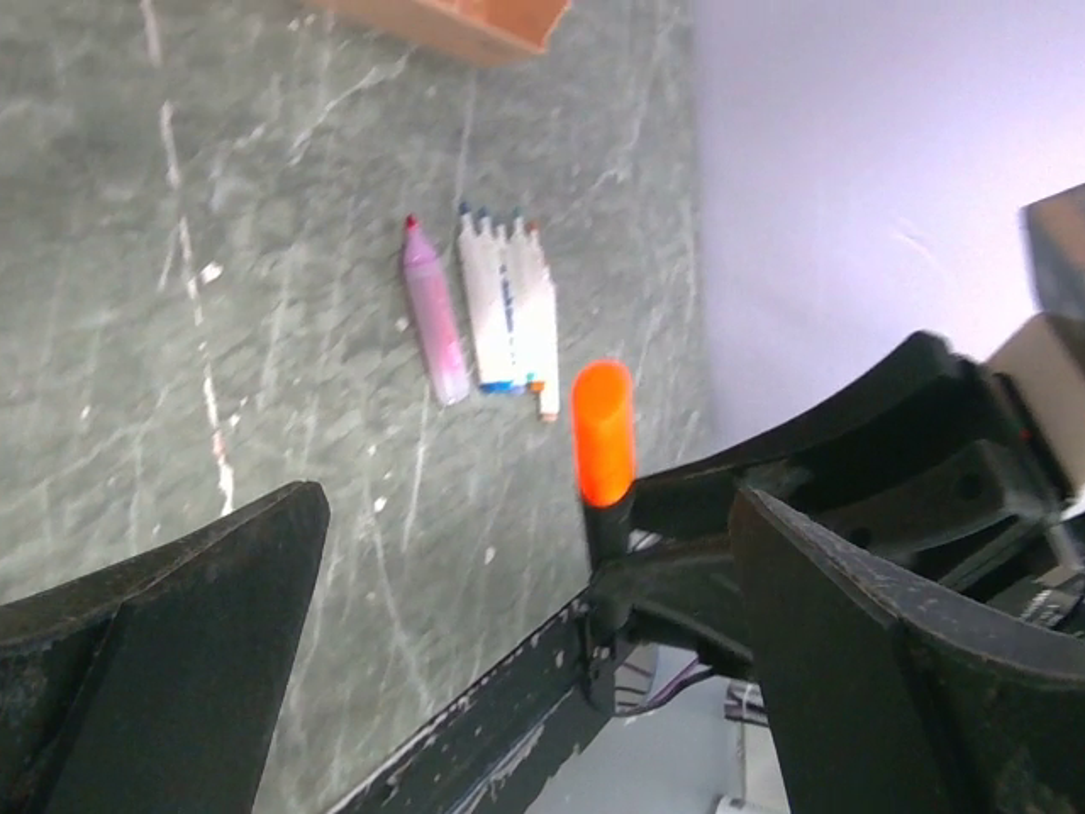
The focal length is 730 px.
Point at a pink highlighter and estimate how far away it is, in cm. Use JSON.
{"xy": [424, 278], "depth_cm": 38.4}
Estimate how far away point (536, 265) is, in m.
0.484
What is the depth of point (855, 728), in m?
0.087
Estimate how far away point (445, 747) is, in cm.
42.8
